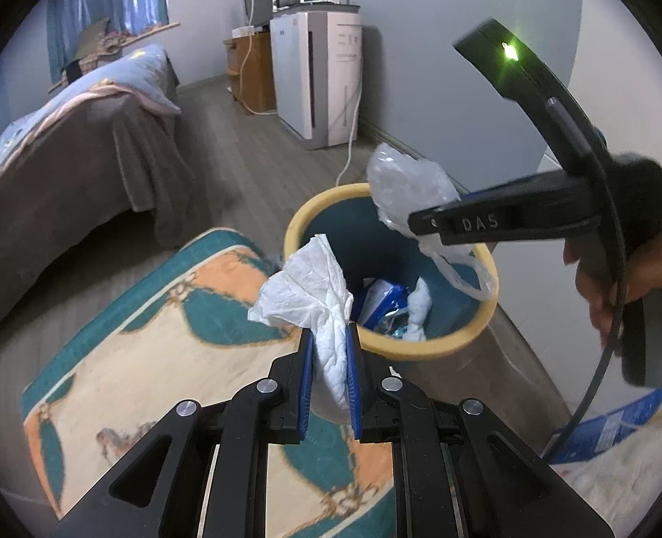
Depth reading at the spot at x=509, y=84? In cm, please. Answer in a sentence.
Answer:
The distance from the camera to the spot at x=509, y=84 comes out to 6.9 centimeters.
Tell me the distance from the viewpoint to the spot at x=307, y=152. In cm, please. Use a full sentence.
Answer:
The camera sees the spot at x=307, y=152 at a depth of 97.1 centimeters.
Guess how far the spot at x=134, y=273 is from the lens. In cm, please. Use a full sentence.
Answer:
Relative to the camera, the spot at x=134, y=273 sits at a depth of 60.2 centimeters.
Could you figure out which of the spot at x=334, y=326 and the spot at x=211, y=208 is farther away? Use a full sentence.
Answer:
As for the spot at x=334, y=326 and the spot at x=211, y=208, the farther away is the spot at x=211, y=208.
